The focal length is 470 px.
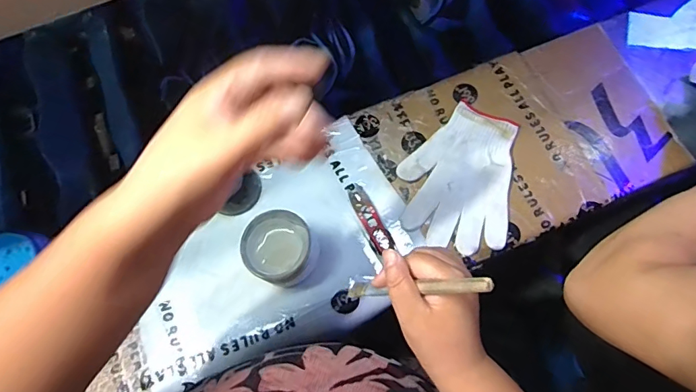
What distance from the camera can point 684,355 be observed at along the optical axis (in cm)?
34.8

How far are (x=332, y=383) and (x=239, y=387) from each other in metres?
0.081

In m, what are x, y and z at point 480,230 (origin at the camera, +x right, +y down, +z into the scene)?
(0.166, 0.042, 0.571)

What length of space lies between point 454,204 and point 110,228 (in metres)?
0.400

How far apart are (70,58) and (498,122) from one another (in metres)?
0.683

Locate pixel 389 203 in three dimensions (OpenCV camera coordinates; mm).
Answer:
(54, 9, 598)

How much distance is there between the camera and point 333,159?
24.49 inches

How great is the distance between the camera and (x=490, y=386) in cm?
36.4

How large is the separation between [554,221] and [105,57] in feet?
2.391

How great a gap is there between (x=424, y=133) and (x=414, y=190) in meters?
0.081

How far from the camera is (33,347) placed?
0.296 m

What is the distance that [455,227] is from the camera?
576mm

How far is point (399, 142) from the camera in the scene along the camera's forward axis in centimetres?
62.3

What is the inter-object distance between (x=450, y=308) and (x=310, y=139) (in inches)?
6.75

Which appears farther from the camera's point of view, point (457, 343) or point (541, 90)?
point (541, 90)

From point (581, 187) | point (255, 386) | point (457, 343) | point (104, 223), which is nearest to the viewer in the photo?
point (104, 223)

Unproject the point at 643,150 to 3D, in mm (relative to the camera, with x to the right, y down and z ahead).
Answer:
(388, -60, 587)

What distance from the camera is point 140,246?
0.299m

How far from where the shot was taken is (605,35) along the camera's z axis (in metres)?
0.639

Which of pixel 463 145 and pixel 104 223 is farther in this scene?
pixel 463 145

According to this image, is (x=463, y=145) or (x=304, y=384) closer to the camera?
(x=304, y=384)

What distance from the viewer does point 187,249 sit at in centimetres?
61.2

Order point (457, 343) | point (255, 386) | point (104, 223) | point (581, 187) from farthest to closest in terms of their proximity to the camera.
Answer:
1. point (581, 187)
2. point (255, 386)
3. point (457, 343)
4. point (104, 223)
